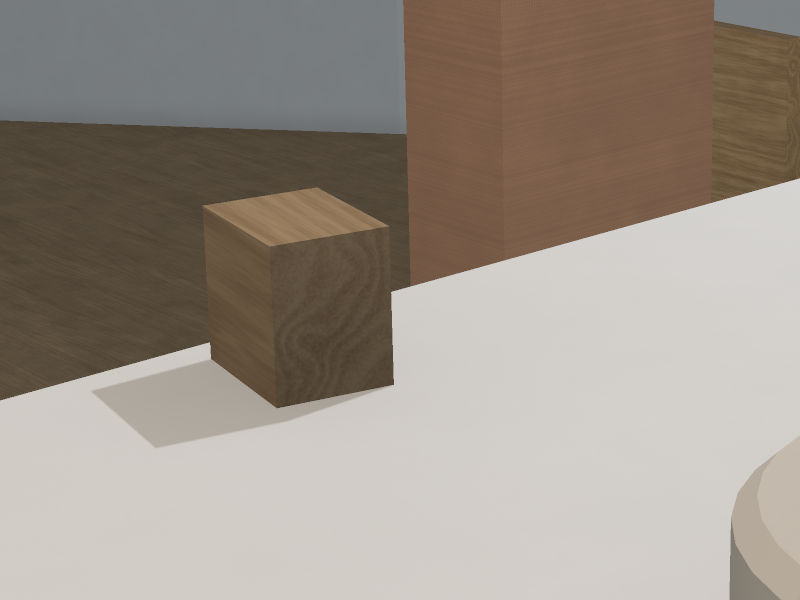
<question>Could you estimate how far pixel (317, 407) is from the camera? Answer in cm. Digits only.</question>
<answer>51.3</answer>
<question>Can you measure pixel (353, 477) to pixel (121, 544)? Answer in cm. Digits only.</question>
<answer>5.3</answer>
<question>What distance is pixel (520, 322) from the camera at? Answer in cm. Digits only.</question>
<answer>56.4</answer>
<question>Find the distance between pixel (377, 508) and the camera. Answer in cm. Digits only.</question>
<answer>45.9</answer>
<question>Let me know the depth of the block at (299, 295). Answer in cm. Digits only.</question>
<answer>50.8</answer>
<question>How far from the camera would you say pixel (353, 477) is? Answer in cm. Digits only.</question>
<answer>47.4</answer>
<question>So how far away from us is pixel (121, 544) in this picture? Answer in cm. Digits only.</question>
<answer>44.6</answer>
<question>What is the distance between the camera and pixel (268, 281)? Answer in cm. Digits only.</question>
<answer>50.5</answer>
